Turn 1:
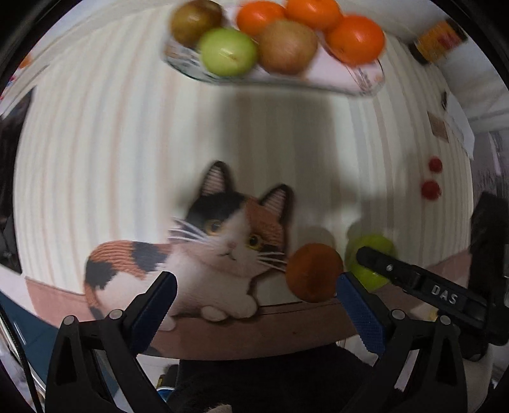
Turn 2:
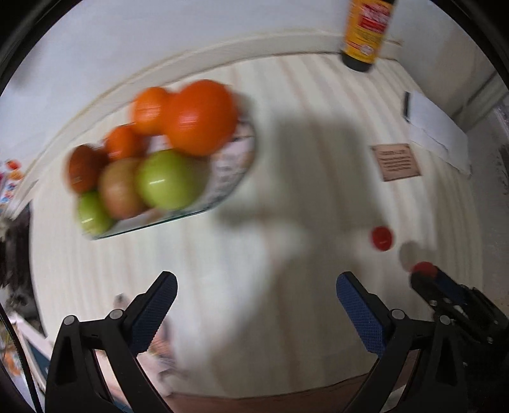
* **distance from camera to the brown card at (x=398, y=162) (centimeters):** 18.9
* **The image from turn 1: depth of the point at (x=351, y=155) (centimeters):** 19.2
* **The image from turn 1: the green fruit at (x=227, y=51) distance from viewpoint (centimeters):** 12.0
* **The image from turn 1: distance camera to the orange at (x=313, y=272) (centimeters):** 14.7
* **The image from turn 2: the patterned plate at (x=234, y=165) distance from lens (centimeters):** 18.3
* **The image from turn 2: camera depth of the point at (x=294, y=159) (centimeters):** 20.2
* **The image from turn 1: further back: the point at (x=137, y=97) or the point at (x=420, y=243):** point at (x=420, y=243)
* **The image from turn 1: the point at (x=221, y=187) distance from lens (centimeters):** 18.0
